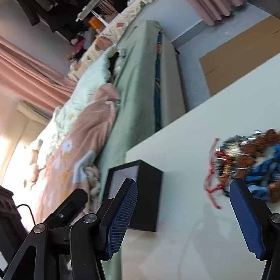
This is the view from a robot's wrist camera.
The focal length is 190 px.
Looking through the camera, the jewelry located at (x=257, y=165) is about 178mm away.
Looking through the camera, point (x=213, y=4) is about 1139mm away.
Looking through the camera, point (x=233, y=259) is about 170mm away.
